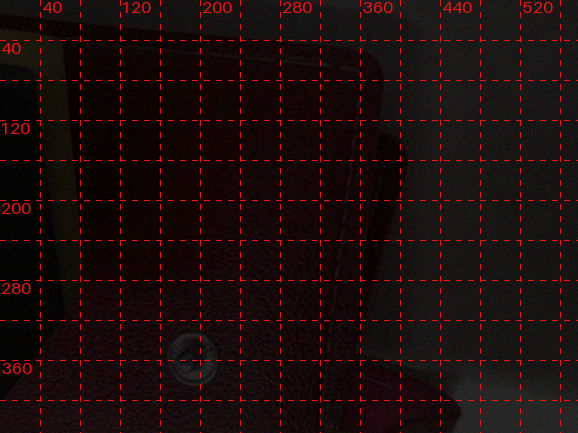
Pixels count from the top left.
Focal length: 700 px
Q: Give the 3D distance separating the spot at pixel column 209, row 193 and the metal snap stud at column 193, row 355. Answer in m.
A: ~0.03 m
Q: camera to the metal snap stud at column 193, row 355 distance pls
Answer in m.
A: ~0.12 m
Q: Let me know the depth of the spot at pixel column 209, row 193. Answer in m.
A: ~0.11 m
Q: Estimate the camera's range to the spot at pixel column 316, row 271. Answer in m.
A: ~0.11 m
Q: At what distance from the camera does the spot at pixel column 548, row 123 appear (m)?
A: ~0.11 m
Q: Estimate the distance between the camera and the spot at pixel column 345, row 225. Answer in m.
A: ~0.11 m
